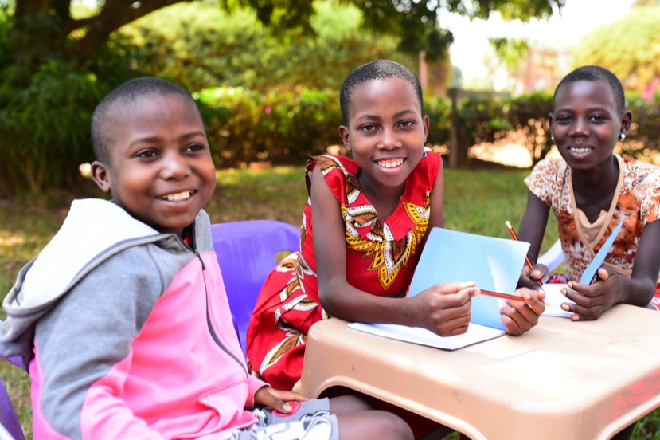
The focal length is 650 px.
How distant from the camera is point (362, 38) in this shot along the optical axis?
54.1 feet

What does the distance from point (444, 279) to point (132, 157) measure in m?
0.88

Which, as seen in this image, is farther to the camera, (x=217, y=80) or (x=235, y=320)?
(x=217, y=80)

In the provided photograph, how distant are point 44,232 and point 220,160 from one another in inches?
207

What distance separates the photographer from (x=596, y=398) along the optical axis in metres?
1.30

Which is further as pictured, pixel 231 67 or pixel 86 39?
pixel 231 67

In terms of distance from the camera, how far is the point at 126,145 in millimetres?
1458

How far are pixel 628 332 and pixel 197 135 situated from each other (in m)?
1.19

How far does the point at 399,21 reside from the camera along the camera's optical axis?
7966 millimetres

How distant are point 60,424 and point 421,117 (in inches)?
51.8

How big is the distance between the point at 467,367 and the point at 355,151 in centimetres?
79

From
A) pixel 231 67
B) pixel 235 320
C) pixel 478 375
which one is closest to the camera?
pixel 478 375

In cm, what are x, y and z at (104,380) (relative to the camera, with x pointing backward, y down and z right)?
(-119, 29, -41)

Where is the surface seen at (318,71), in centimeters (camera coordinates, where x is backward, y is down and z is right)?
(-1638, -371, -30)

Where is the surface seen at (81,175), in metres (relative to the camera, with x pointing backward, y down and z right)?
(-7.72, -0.52, -2.91)

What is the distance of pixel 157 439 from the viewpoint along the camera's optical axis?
3.85 ft

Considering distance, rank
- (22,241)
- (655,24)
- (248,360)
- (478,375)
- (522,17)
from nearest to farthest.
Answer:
(478,375), (248,360), (22,241), (522,17), (655,24)

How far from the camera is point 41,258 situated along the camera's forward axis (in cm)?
133

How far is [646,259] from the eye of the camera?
2.18 meters

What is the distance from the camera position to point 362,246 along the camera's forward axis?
1.99m

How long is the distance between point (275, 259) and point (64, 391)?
1.67 m

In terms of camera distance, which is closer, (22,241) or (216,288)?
(216,288)

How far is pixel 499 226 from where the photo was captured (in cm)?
606
